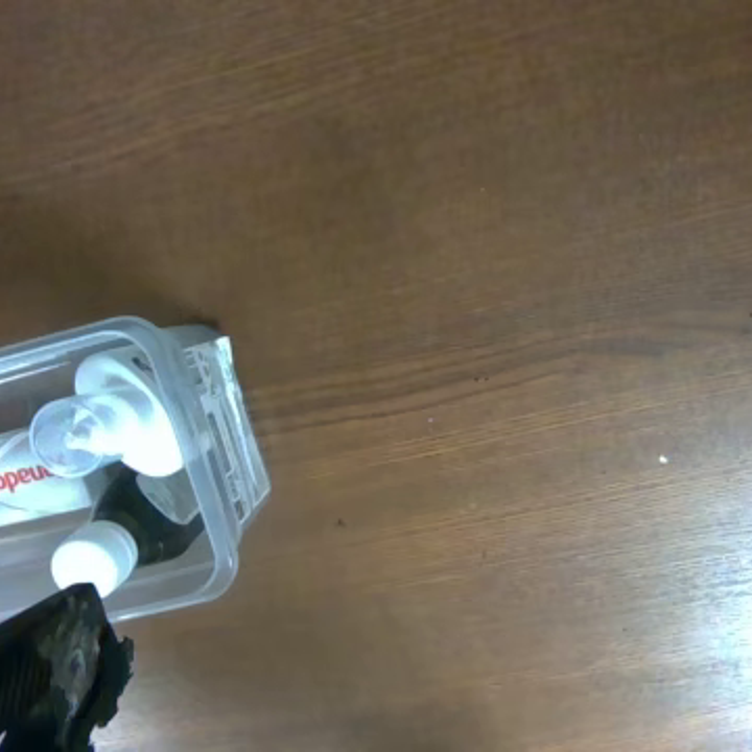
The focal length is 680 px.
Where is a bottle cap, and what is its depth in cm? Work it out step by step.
Position in the image: (97, 552)
Endpoints: (70, 537), (118, 585)
Apparent size = sqrt((118 - 70)**2 + (585 - 537)**2) = 68 px
Actual size ~ 2.8 cm
Depth = focal length * actual size / apparent size = 680 * 2.8 / 68 = 28.0 cm
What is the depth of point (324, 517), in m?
0.400
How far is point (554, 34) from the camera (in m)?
0.349
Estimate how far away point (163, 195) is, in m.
0.378
